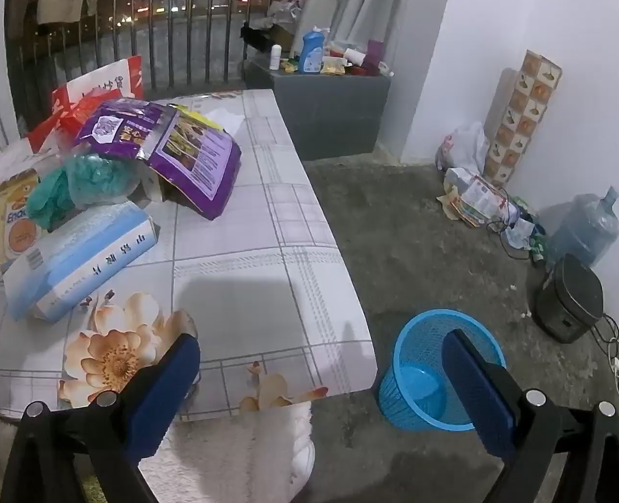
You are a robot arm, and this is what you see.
Q1. Tell me if pixel (244, 314) is nearer to the camera than 37 centimeters. (yes/no)
A1. yes

Q2. Is it pixel (532, 86) or pixel (312, 15) that's closer to the camera?
A2. pixel (532, 86)

Q3. For this image, determine the depth of pixel (523, 115).
A3. 102.5 centimeters

Q4. How far into the scene is pixel (446, 163), counting from the camera?
A4. 136.8 centimeters

Q5. Verify: pixel (394, 156) has smaller depth from the camera than pixel (238, 134). (yes/no)
A5. no

Q6. Please give distance of pixel (244, 314) from pixel (532, 86).
A6. 146.9 centimeters

